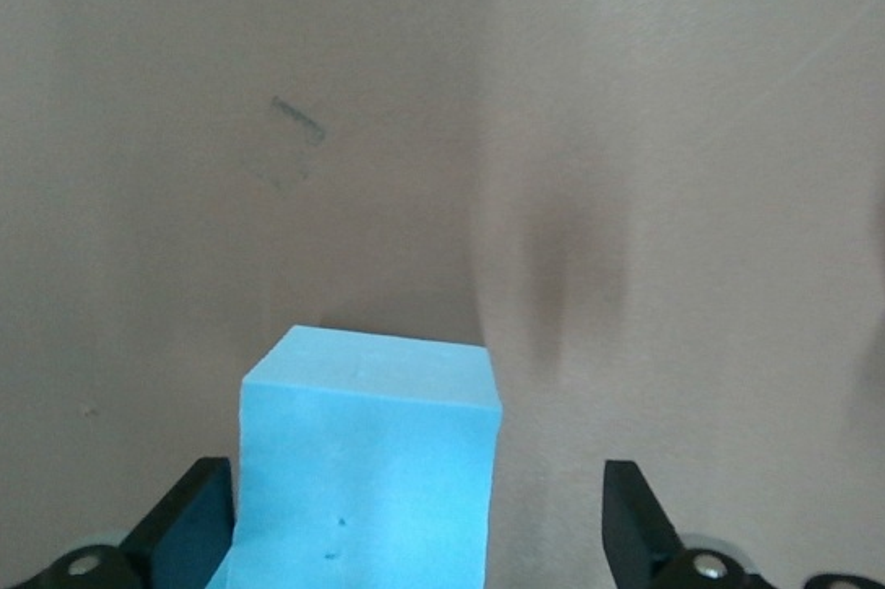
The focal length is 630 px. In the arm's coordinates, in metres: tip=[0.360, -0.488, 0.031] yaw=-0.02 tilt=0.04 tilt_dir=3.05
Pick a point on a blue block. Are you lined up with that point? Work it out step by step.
Blue block: at (368, 488)
Where the gripper would land: (417, 495)
Error right in the image ≈ -0.008 m
Error up in the image ≈ 0.013 m
Image right, in the arm's axes = (cos(yaw), sin(yaw)) = (cos(-0.02), sin(-0.02)) = (1.000, -0.020)
Image up, in the arm's axes = (-sin(yaw), cos(yaw)) = (0.020, 1.000)
Move = error right × image right + error up × image up = -0.008 × (1.000, -0.020) + 0.013 × (0.020, 1.000) = (-0.008, 0.013) m
Goal = tip + move = (0.360, -0.488) + (-0.008, 0.013) = (0.352, -0.475) m
Length of the move = √((-0.008)² + 0.013²) = 0.015 m
Lined up (within 0.02 m)? 0.015 < 0.02, so yes
